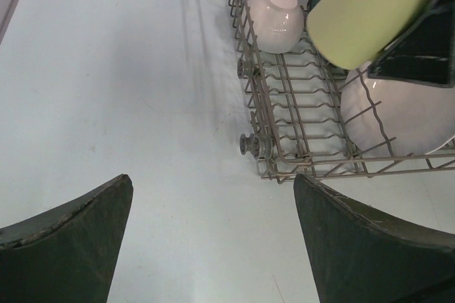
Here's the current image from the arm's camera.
Should the robot shift its gripper right or left to close the space between the gripper and the white round plate at [413, 116]?
=> Right.
So in this frame, is the white bowl at [275, 18] off to the right or the left of the gripper?
=> Right.
Looking at the frame, which way is the white round plate at [413, 116] from the white bowl at [275, 18], up or down?
=> Down.
